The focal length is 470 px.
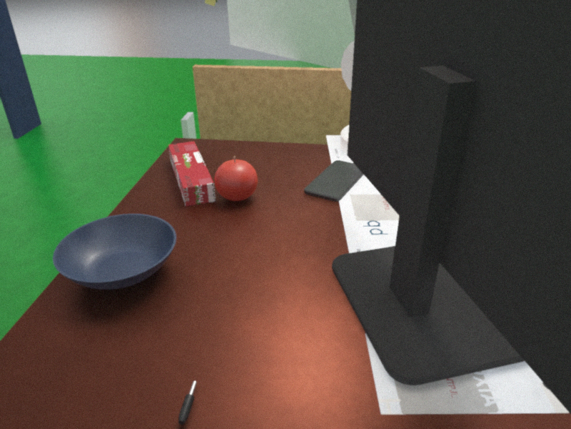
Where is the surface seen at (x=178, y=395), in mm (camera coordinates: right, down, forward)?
(-107, 179, 469)

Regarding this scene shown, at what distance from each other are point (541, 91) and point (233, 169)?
1.639ft

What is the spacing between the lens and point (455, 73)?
430 millimetres

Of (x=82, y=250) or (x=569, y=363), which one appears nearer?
(x=569, y=363)

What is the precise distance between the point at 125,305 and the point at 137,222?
14.5 centimetres

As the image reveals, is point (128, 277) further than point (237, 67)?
No

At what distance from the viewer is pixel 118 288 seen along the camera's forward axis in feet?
1.935

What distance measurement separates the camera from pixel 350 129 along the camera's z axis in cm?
72.4

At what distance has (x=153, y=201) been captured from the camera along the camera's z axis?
79.8cm

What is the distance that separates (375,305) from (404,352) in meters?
0.074

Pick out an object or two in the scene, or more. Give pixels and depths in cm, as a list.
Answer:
- phone (335, 181): 83.8 cm
- bowl (115, 251): 67.0 cm
- box (191, 174): 80.8 cm
- monitor (465, 186): 44.6 cm

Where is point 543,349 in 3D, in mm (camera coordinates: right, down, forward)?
(204, 106, 373)

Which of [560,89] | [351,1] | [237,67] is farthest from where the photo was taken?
[237,67]

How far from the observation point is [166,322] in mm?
556

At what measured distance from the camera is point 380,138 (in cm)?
62.1

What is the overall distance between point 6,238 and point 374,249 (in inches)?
83.13

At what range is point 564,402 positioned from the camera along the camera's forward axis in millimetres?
359

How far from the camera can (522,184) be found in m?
0.371
